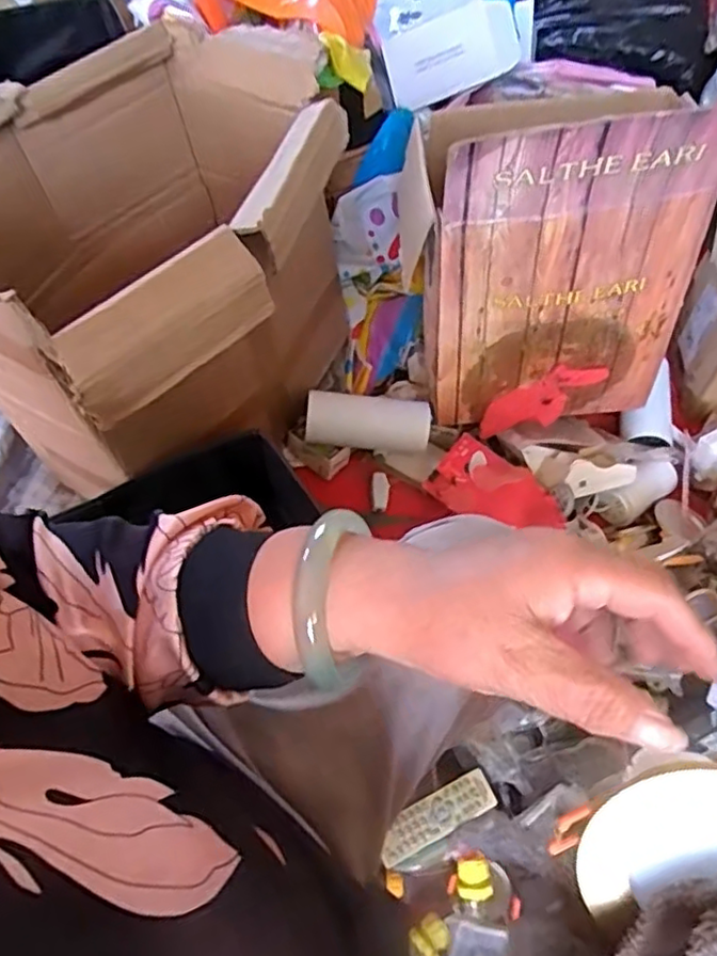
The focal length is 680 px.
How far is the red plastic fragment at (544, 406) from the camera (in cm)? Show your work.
Opposite edges: (479, 432), (606, 368)
Physical size ≈ 19.4 cm
Size in pixels = √((606 − 479)² + (432 − 368)²) = 142 px
Depth = focal length × physical size ÷ size in pixels = 680 × 19.4 ÷ 142 = 92.9 cm
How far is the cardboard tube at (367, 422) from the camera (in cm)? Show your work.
Opposite edges: (306, 416), (430, 430)
Physical size ≈ 18.0 cm
Size in pixels = √((430 − 306)² + (430 − 416)²) = 125 px
Depth = focal length × physical size ÷ size in pixels = 680 × 18.0 ÷ 125 = 97.9 cm
